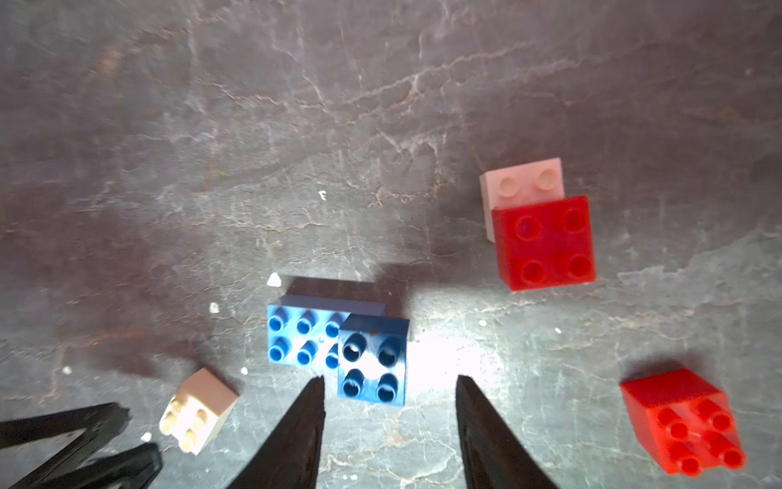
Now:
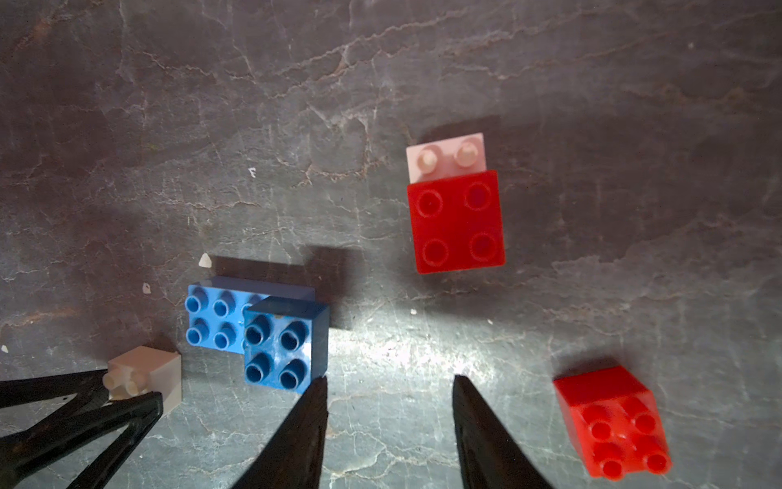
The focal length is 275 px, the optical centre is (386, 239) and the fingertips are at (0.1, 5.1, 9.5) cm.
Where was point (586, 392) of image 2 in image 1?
[658, 394]
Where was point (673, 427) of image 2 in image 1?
[738, 424]
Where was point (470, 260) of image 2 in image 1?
[566, 278]
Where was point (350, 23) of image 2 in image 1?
[419, 54]
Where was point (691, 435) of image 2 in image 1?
[753, 430]
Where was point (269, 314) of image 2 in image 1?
[362, 332]
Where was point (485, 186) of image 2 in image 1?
[582, 212]
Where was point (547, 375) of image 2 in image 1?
[614, 379]
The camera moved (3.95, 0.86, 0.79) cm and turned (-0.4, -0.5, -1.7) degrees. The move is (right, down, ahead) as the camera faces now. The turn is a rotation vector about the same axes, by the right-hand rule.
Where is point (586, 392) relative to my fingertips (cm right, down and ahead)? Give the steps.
Match in image 1: (658, 394)
Lens distortion: small
Without the rotation = (658, 394) rotated by (0.4, 0.5, 1.7) degrees = (657, 401)
Parallax in x = 657 - 586 = 71 px
Pixels from centre = 657 - 386 = 271 px
Depth = (focal length * move right - pixels from centre * move ahead) / parallax = (275 * 3.95 - 271 * 0.79) / 71 = (1086.25 - 214.09) / 71 = 872.16 / 71 = 12.3 cm
Right of the camera ≈ 9.0 cm
Down from the camera ≈ 6.4 cm
Offset = (right, down, depth) - fingertips = (9.0, 6.4, 12.3) - (0.1, 5.1, 9.5) = (8.9, 1.3, 2.8) cm
If I closed now, would that point be between the fingertips? no
